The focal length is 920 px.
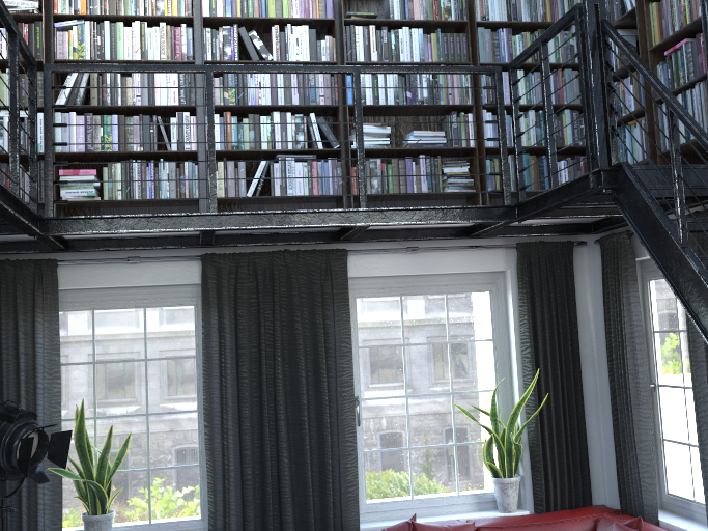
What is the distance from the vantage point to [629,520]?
17.2ft

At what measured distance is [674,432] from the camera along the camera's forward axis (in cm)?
576

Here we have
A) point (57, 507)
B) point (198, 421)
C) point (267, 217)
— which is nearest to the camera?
point (267, 217)

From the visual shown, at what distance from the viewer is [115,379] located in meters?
5.90

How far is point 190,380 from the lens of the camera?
5.97 meters

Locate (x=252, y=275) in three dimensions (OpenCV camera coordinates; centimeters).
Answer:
(-64, 6, 586)

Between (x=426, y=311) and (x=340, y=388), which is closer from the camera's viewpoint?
(x=340, y=388)

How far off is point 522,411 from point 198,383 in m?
2.16

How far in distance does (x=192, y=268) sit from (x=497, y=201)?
210 cm

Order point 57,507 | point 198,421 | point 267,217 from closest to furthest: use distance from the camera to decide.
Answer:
point 267,217
point 57,507
point 198,421

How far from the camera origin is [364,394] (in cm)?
616

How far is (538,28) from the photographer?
20.5 ft

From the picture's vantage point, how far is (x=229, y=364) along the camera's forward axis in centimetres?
576

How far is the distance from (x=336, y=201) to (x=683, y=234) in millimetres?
2799

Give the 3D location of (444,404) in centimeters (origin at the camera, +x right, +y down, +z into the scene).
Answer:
(61, 94, 624)

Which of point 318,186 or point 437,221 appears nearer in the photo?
point 437,221

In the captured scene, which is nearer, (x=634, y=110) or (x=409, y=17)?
(x=634, y=110)

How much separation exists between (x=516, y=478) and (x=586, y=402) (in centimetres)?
72

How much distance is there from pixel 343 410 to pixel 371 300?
794 millimetres

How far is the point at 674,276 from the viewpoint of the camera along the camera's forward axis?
3746mm

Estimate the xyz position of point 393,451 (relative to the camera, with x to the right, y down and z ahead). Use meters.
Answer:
(0.26, 1.24, 6.16)

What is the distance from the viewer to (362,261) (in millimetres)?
6082

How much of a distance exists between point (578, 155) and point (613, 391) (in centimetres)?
166
